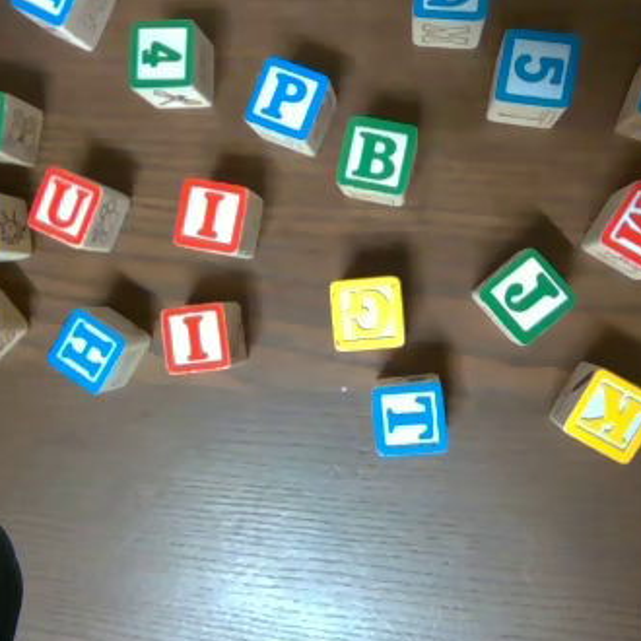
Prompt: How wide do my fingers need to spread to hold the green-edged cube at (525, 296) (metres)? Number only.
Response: 0.031

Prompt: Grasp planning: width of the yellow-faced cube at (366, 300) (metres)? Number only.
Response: 0.030

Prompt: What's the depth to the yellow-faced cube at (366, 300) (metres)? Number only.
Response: 0.270

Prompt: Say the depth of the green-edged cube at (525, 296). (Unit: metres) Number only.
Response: 0.259

